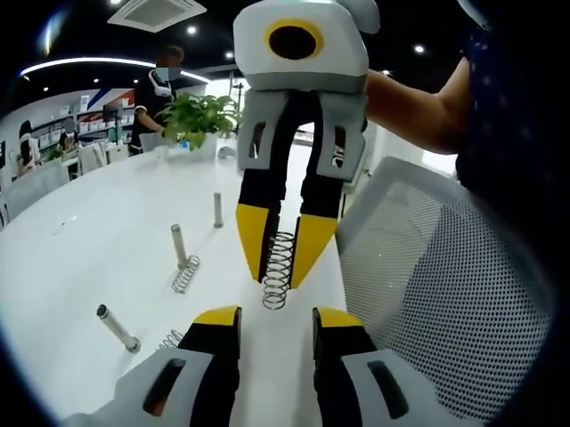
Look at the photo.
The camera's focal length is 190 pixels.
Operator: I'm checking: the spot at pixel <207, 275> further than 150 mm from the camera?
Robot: yes
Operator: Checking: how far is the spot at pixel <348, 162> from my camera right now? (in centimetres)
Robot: 9.8
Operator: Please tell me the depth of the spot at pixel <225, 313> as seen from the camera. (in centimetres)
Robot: 9.4
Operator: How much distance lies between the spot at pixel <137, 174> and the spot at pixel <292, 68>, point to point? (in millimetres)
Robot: 726
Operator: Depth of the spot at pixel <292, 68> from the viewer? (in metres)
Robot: 0.079
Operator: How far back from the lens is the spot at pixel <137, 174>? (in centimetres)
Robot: 54.6
